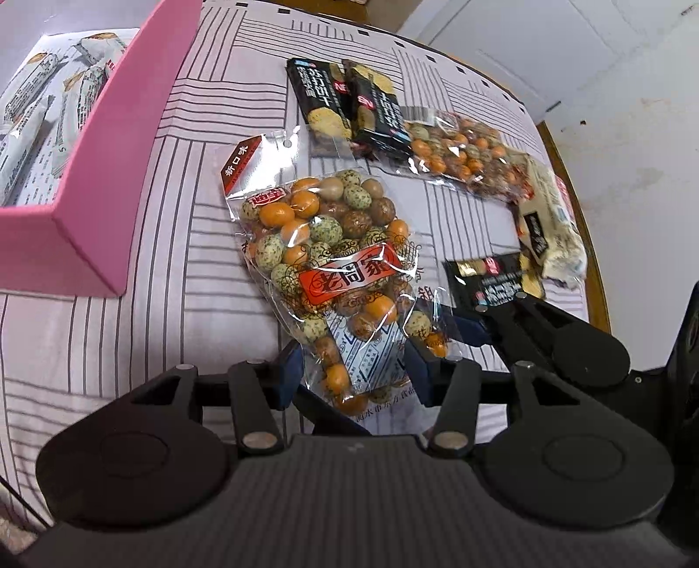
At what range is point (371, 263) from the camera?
0.555 ft

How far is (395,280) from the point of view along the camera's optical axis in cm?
17.3

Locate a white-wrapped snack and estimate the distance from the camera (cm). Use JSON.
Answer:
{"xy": [555, 218], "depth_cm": 29.9}

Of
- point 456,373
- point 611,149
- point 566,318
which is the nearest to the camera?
point 456,373

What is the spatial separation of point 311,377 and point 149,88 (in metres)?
0.19

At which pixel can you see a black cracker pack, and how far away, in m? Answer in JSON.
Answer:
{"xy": [493, 279], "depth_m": 0.277}

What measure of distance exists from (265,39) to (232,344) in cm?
30.4

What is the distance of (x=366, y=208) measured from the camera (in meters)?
0.18

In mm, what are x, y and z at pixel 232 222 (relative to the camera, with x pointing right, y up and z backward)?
(-79, 32, -202)

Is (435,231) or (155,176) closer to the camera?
(155,176)

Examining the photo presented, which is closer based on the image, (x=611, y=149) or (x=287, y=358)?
(x=287, y=358)

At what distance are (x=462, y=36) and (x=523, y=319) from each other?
1350 mm

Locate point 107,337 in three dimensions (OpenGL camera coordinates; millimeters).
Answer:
(-143, -39, -147)

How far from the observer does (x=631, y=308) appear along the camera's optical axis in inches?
42.05

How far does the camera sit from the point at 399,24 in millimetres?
1006

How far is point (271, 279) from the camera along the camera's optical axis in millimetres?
169

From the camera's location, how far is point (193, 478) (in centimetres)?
4.6

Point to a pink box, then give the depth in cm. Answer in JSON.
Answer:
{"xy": [100, 174], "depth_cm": 9.8}

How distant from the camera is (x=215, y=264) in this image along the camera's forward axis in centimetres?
19.0

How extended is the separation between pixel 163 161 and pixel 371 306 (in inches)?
6.82
